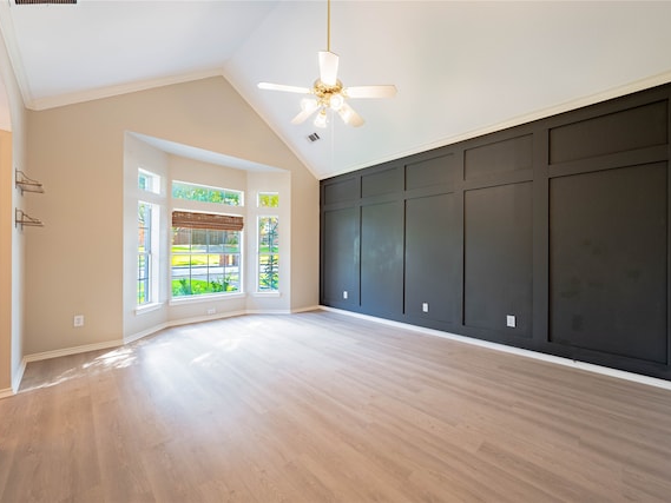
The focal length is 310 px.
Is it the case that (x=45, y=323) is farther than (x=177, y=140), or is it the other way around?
(x=177, y=140)

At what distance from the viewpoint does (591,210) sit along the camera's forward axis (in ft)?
10.4

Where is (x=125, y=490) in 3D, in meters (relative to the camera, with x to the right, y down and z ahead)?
(-1.08, 1.23, 1.61)

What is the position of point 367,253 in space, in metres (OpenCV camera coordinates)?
(0.60, 0.04, 5.61)

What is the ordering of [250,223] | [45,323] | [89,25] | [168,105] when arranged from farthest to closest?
[250,223]
[168,105]
[45,323]
[89,25]

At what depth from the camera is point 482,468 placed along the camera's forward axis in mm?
1729

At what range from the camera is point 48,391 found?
2779 millimetres

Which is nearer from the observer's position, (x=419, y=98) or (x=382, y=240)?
(x=419, y=98)

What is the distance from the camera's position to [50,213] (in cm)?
367

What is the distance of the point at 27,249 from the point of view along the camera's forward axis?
140 inches

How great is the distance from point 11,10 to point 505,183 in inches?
193

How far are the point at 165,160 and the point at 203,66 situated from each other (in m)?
1.56

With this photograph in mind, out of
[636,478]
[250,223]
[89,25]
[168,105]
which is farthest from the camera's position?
[250,223]

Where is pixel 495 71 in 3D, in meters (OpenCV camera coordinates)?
(1.76, -1.97, 3.29)

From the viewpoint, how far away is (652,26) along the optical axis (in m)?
2.46

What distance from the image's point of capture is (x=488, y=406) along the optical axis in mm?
2406

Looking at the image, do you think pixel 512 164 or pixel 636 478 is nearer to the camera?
pixel 636 478

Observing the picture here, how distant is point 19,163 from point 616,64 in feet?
19.3

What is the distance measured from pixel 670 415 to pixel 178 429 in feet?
11.9

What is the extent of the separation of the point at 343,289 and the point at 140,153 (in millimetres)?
3986

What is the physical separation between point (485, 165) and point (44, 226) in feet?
17.8

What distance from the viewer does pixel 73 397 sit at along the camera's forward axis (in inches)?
105

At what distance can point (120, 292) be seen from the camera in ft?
13.5
